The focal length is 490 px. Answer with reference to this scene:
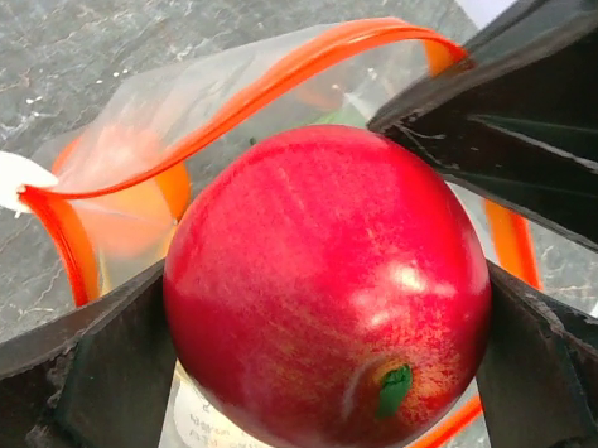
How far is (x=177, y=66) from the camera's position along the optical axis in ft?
1.239

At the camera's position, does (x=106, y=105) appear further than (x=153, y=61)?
No

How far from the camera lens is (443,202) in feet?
0.350

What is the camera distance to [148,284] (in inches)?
4.80

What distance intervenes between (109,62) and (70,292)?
6.65 inches

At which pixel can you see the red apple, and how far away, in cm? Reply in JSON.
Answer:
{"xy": [324, 280], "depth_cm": 9.2}

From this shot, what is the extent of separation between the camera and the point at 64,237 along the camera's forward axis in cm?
12.9

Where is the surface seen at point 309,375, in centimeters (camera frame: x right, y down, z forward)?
(0.2, 2.8, 9.2)

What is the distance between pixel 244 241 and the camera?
0.324 ft

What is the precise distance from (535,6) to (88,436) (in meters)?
0.124

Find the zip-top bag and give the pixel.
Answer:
[148, 116]

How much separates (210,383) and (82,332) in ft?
0.086

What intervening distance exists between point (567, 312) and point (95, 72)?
1.158ft

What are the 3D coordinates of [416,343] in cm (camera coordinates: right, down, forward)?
(2.2, 2.3, 9.3)

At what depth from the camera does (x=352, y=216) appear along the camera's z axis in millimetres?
97

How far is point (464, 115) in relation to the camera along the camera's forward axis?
11.8 cm

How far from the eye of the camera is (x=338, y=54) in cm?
11.2

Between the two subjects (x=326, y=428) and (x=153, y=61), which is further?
(x=153, y=61)

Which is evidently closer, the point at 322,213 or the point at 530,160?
the point at 322,213
